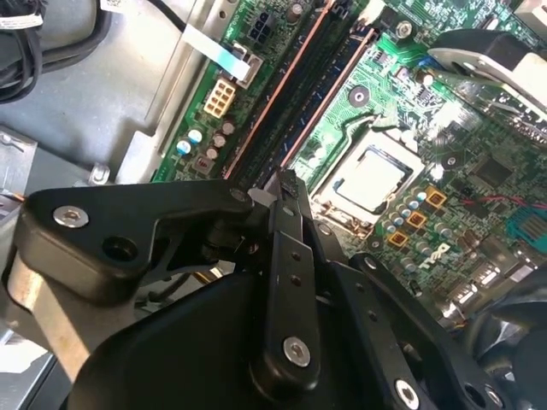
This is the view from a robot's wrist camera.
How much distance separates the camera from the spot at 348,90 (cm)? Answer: 19.0 cm
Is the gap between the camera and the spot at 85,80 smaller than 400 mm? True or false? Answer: True
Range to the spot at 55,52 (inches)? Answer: 7.1 in
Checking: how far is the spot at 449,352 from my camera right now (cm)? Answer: 8.6 cm
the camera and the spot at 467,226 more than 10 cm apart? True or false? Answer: True
